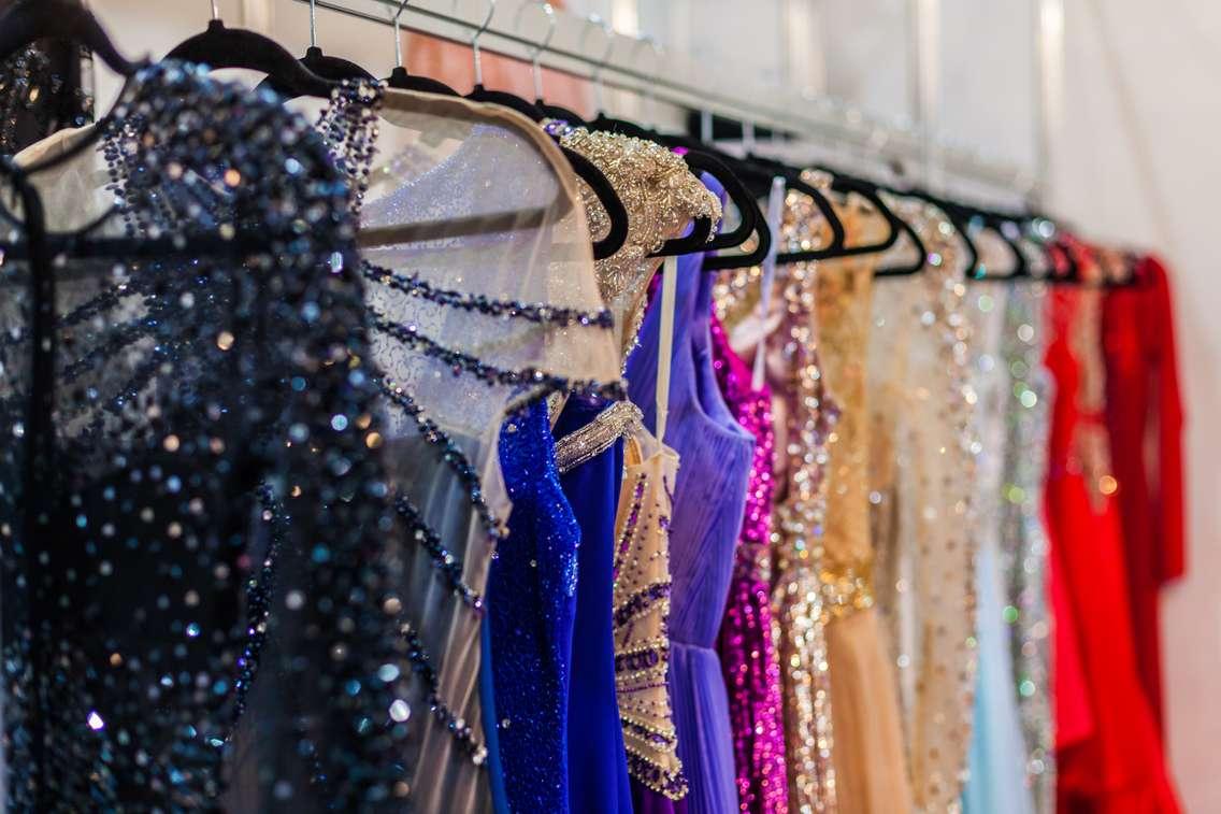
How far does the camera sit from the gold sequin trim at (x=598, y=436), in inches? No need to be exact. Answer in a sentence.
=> The gold sequin trim at (x=598, y=436) has a depth from the camera of 54 in.
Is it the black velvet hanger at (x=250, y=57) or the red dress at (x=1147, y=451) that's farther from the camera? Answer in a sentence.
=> Looking at the black velvet hanger at (x=250, y=57) and the red dress at (x=1147, y=451), the one further back is the red dress.
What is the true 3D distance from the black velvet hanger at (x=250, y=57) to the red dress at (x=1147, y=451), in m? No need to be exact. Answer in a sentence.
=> As the crow flies, the black velvet hanger at (x=250, y=57) to the red dress at (x=1147, y=451) is 1.80 m.
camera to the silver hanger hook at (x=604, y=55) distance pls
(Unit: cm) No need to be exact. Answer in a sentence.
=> The distance between the lens and the silver hanger hook at (x=604, y=55) is 174 cm.
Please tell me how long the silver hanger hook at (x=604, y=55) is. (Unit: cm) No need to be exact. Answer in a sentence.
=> The real-world length of the silver hanger hook at (x=604, y=55) comes to approximately 9 cm.
